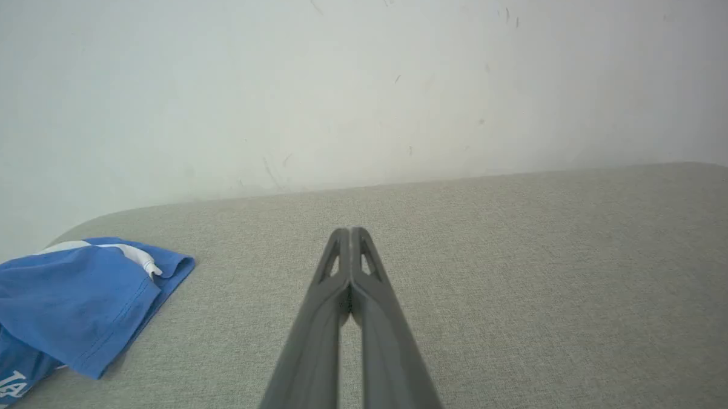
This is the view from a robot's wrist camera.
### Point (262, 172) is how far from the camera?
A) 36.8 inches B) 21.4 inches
B

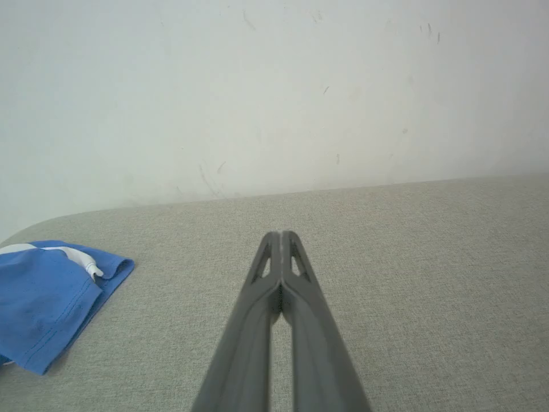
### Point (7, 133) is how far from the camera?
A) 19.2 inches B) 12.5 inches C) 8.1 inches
A

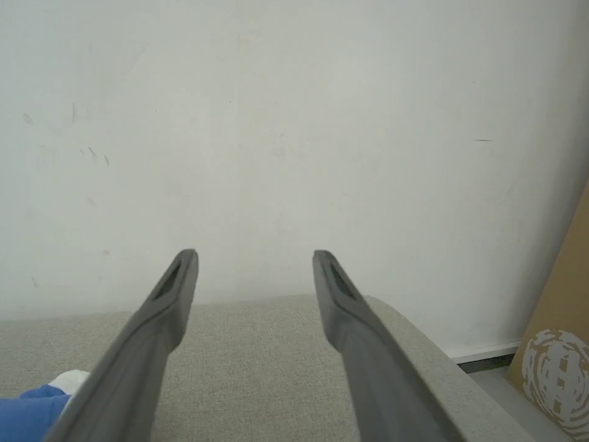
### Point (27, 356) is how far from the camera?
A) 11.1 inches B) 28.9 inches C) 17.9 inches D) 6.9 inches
A

